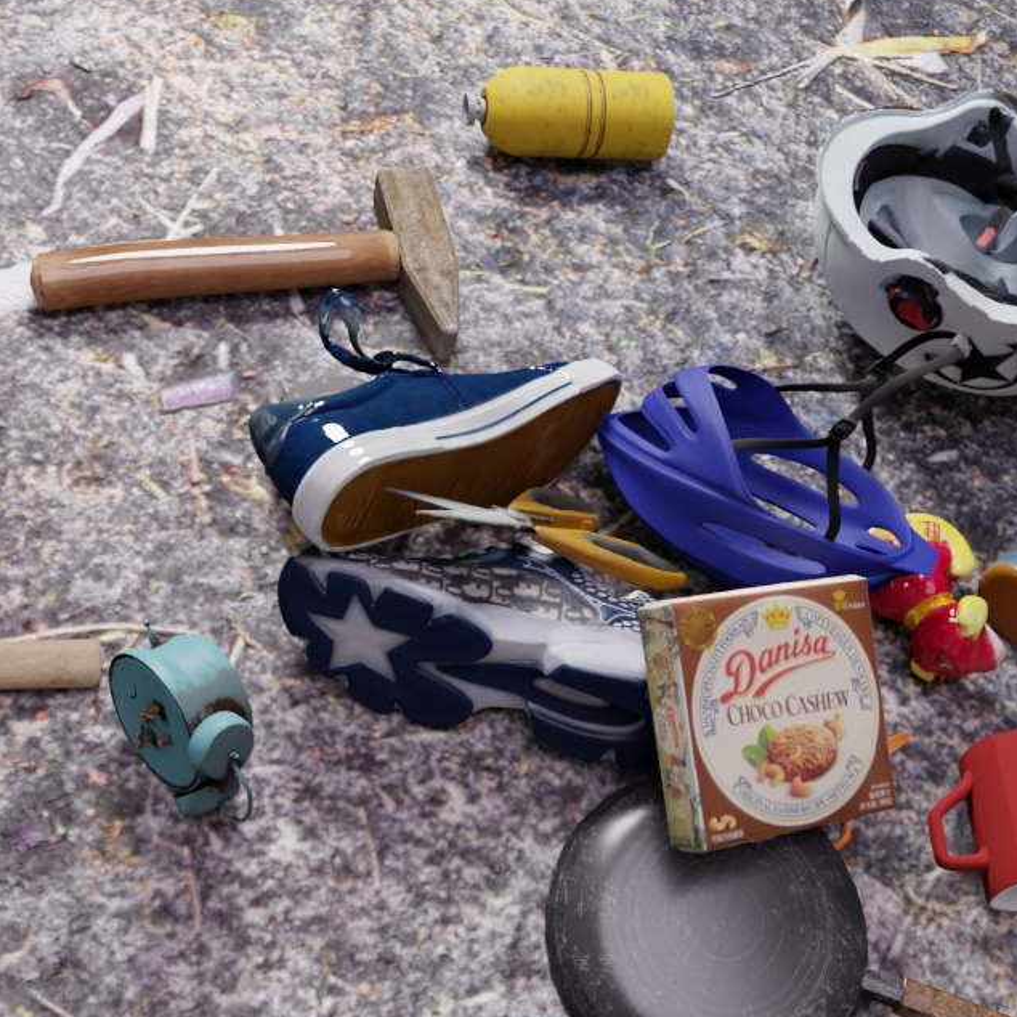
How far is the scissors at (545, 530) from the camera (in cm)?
92.1
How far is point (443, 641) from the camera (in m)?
0.887
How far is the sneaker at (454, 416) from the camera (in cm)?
96.1
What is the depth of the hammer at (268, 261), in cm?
105.4
